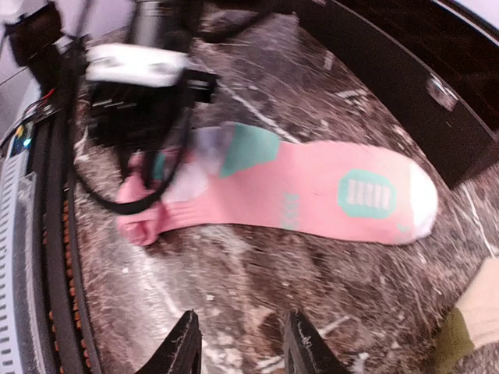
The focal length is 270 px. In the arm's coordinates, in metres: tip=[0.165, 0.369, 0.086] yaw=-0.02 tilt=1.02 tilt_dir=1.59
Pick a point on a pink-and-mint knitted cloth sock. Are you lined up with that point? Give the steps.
Pink-and-mint knitted cloth sock: at (345, 191)
Spot straight below the gripper: (251, 330)
Offset right in the picture ≈ 0.078 m
Offset up in the picture ≈ 0.102 m
Picture right, in the arm's axes = (cos(yaw), sin(yaw)) = (cos(-0.02), sin(-0.02)) = (1.000, -0.020)
Picture up, in the arm's axes = (-sin(yaw), cos(yaw)) = (0.020, 1.000)
Move = offset right × picture right + offset up × picture up = 0.078 × (1.000, -0.020) + 0.102 × (0.020, 1.000) = (0.080, 0.100) m
Goal = tip + move = (0.165, 0.369) + (0.080, 0.100) = (0.245, 0.469) m
Length of the move = √(0.080² + 0.100²) = 0.128 m
Lined up (within 0.02 m)? 0.128 ≥ 0.02, so no
